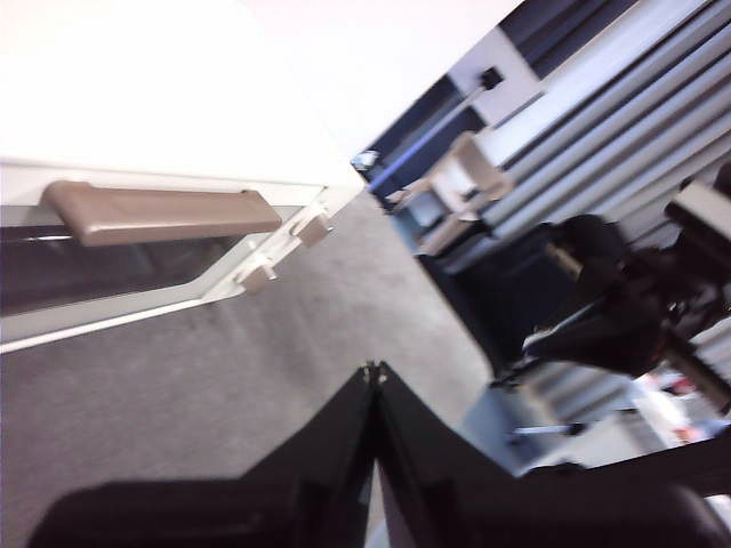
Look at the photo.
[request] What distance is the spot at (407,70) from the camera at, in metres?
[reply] 1.450
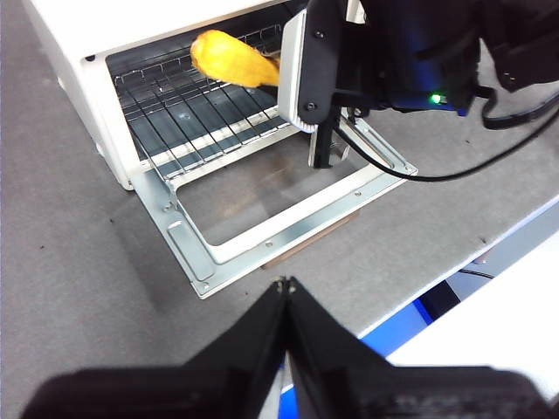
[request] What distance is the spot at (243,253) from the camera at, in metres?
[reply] 0.393
